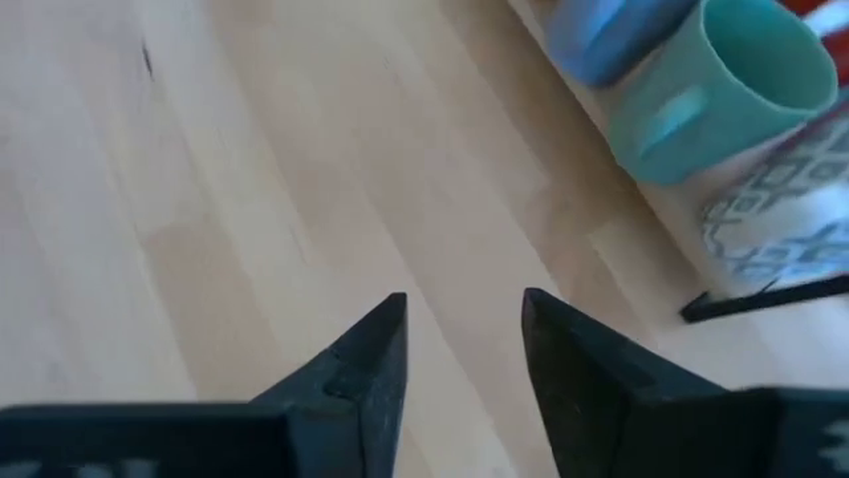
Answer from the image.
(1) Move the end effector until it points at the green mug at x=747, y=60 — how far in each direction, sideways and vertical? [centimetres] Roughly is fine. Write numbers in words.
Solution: twenty centimetres to the right; seven centimetres up
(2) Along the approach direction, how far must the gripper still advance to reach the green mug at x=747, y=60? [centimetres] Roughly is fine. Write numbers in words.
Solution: twenty centimetres
